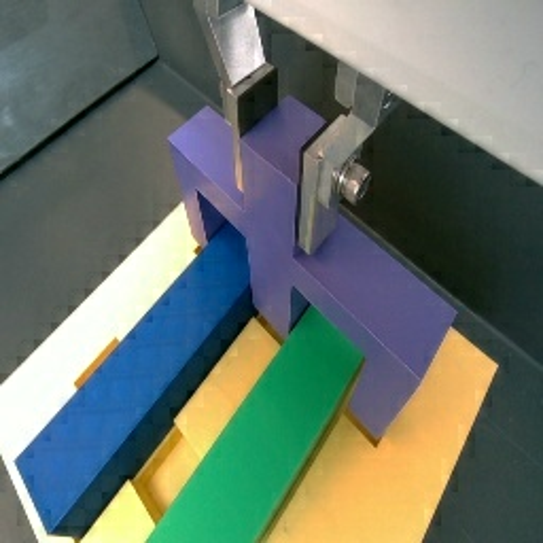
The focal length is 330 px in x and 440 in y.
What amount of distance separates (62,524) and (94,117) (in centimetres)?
36.2

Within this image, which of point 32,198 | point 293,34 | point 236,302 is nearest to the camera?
point 236,302

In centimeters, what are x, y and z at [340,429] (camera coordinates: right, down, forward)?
(4.4, 6.9, 19.2)

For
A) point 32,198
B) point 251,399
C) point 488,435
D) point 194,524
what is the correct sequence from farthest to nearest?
point 32,198 > point 488,435 > point 251,399 > point 194,524

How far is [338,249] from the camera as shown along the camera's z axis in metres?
0.15

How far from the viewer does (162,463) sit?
8.25 inches

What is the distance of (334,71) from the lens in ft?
0.89

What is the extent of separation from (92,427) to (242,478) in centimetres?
8.2

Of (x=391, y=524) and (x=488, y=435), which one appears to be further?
(x=488, y=435)

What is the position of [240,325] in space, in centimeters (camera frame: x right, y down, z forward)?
(-1.6, 2.7, 21.8)

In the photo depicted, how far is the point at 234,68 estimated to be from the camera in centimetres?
12.6

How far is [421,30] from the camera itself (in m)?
0.06

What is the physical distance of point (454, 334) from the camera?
0.695ft

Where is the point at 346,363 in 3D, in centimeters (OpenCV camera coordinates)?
(4.4, 3.8, 18.0)

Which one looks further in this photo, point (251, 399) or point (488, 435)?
point (488, 435)

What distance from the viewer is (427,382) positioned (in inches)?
7.89

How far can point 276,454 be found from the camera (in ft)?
0.54

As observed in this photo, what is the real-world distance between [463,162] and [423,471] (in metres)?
0.16

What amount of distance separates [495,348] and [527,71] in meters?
0.26

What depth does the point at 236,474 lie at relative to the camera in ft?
0.53

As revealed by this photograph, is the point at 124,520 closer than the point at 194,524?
No

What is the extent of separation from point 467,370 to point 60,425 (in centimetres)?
23.4

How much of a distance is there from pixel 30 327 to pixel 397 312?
305mm
